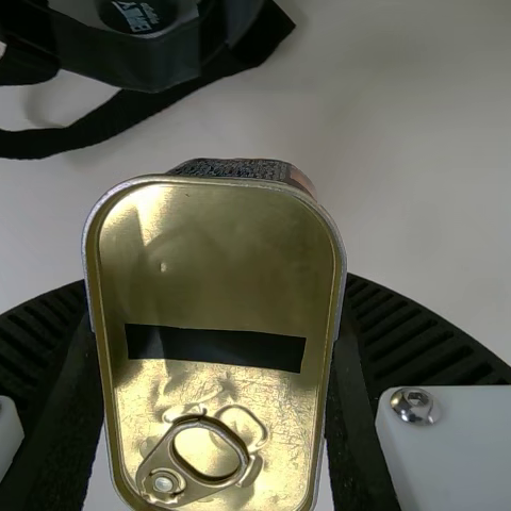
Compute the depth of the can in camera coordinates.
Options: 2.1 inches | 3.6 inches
3.6 inches
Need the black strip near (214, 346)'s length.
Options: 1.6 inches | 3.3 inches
1.6 inches
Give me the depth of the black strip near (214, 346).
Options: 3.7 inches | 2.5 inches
3.7 inches
